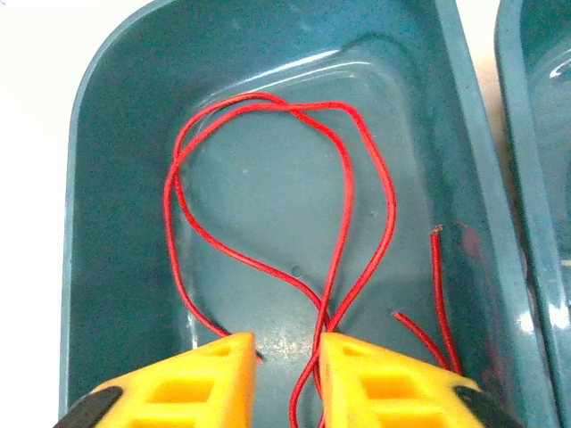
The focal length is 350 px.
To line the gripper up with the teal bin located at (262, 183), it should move 0.5 inches left and 0.3 inches up.
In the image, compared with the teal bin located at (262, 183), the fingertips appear lower.
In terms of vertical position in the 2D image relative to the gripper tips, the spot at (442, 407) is further down.
